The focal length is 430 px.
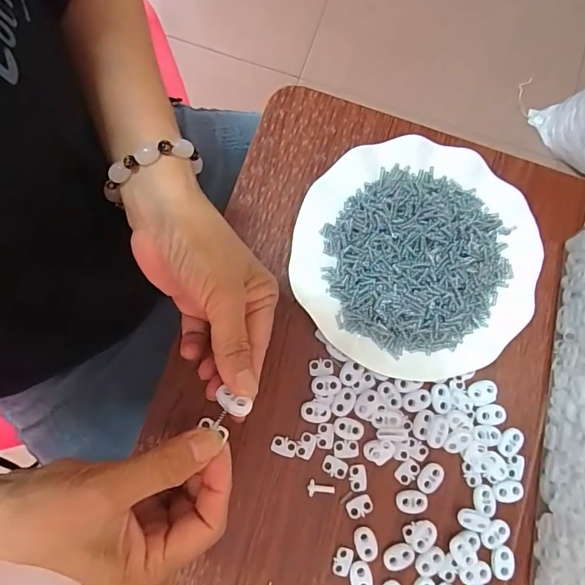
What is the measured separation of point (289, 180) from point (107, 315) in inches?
8.05

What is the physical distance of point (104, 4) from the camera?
0.889ft

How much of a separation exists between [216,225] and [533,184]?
304 millimetres

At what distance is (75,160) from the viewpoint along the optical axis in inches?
15.96

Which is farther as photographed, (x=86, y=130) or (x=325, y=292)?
(x=86, y=130)

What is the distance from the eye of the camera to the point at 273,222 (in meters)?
0.36

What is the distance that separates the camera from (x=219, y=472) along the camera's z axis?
23.7 cm

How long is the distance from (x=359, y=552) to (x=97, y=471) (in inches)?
7.99

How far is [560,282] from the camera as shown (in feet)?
1.16

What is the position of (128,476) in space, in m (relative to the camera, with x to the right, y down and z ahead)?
(-0.080, 0.090, 0.211)

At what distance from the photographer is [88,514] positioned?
202 mm

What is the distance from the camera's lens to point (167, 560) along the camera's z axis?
0.725 feet

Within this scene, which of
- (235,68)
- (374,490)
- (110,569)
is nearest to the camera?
(110,569)

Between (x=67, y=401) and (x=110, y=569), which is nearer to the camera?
(x=110, y=569)

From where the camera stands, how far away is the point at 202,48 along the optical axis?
3.130ft

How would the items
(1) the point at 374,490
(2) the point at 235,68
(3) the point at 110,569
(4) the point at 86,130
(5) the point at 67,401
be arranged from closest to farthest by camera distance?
(3) the point at 110,569, (1) the point at 374,490, (4) the point at 86,130, (5) the point at 67,401, (2) the point at 235,68

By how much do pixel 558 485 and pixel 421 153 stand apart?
0.27 m

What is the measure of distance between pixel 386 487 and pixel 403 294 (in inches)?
5.73

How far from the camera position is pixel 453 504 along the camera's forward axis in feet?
1.05

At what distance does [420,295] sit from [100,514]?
24.4 cm

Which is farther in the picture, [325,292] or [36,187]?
[36,187]

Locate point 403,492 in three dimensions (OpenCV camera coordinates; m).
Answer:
(0.083, 0.149, 0.321)

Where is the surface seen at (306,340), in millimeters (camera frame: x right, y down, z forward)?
(11, 37, 340)
